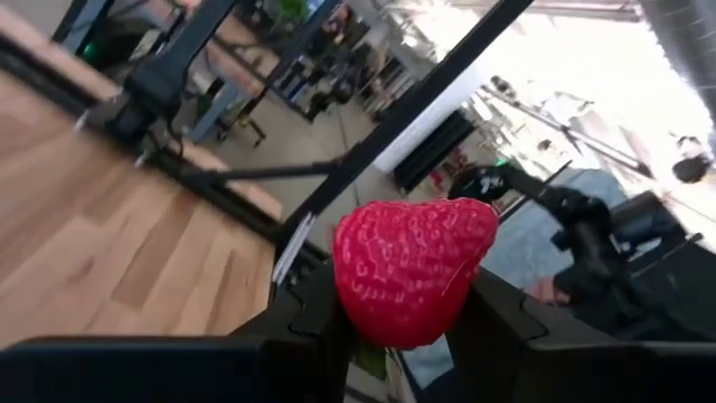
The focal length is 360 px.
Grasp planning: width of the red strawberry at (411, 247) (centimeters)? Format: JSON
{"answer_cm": 3.0}
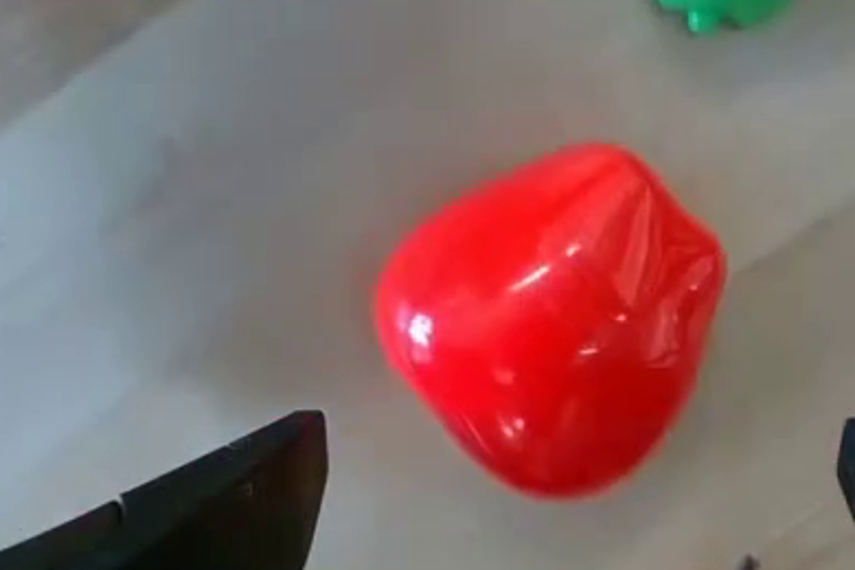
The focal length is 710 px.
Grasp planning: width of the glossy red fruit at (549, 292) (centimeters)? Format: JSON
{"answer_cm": 4.8}
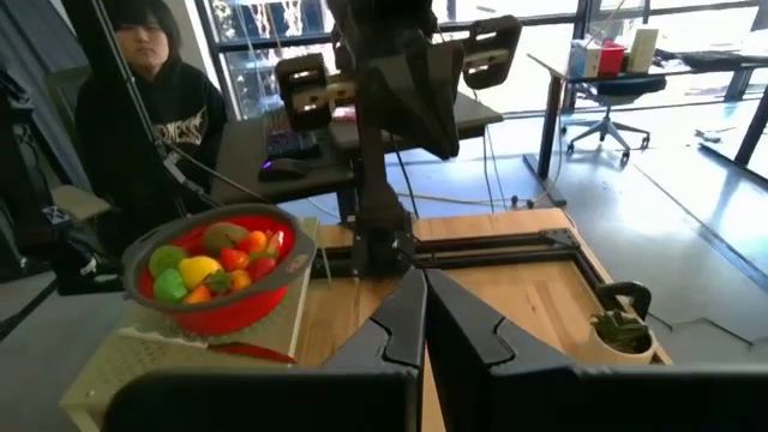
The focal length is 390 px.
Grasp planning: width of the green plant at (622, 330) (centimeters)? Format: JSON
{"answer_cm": 4.8}
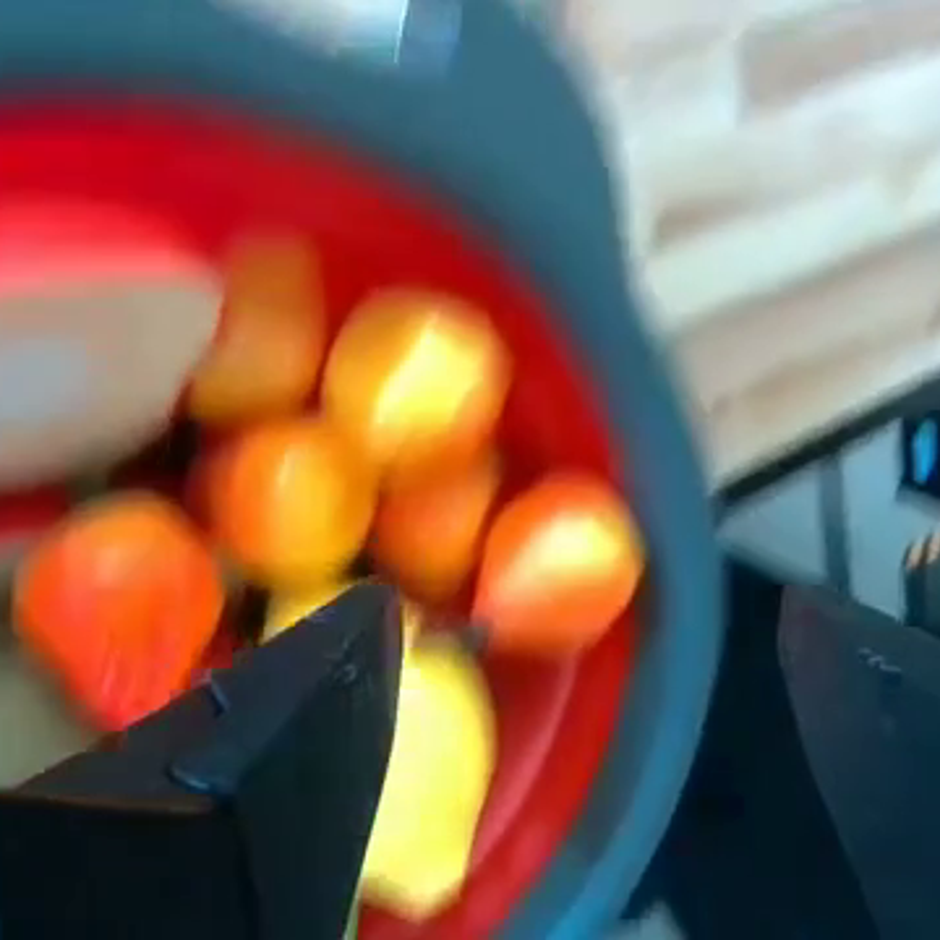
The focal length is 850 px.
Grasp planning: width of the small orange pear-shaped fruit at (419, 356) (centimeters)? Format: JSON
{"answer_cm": 3.1}
